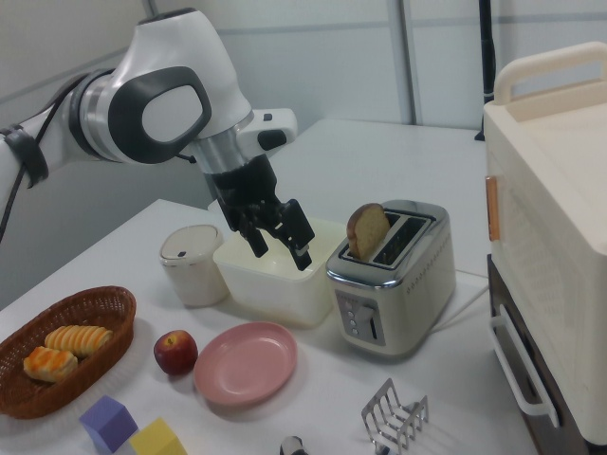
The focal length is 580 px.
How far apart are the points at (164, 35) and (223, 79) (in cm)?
7.7
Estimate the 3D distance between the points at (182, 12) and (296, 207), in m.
0.253
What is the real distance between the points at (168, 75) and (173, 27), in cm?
5.1
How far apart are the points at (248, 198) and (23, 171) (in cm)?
24.9
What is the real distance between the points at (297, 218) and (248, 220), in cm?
8.4
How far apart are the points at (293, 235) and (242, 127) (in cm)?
14.6
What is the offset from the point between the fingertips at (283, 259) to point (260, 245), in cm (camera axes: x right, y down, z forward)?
-3.3, -1.8, 2.5
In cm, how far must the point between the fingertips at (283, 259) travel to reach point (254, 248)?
4.7
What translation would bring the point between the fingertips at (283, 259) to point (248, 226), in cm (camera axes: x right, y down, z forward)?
-4.6, -4.6, -1.3
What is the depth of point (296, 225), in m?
0.706
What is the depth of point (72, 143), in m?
0.643
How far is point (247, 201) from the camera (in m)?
0.704
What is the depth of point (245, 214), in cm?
74.9
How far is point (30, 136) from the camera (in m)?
0.611
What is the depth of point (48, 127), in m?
0.626
